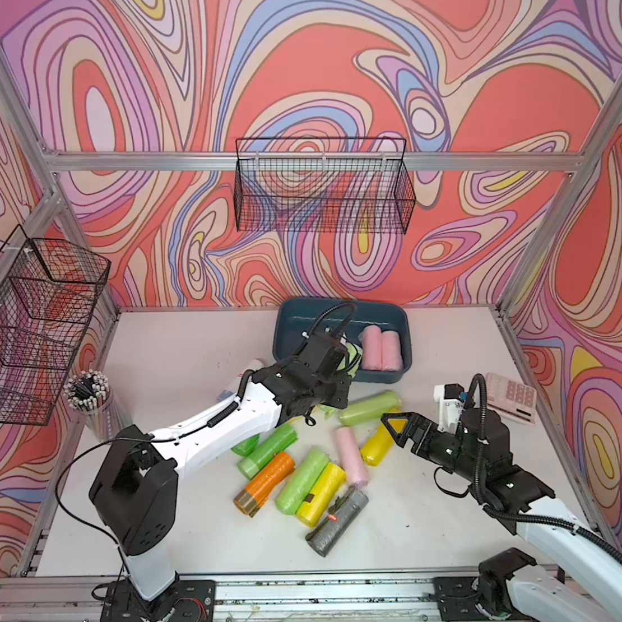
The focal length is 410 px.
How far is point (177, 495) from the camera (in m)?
0.470
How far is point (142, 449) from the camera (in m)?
0.464
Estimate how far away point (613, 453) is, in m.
0.851
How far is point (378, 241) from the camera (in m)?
1.101
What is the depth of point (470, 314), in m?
1.230
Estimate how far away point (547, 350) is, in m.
1.068
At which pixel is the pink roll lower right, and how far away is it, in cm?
(391, 357), 106.6 cm
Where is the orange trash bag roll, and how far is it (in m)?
(281, 467), 0.877 m
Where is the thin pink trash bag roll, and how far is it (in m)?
(348, 446), 0.905 m
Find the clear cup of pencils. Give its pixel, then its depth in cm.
(89, 391), 87.1 cm
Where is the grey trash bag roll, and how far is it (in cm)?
(329, 533), 79.7 cm
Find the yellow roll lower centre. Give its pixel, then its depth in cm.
(312, 513), 82.2 cm
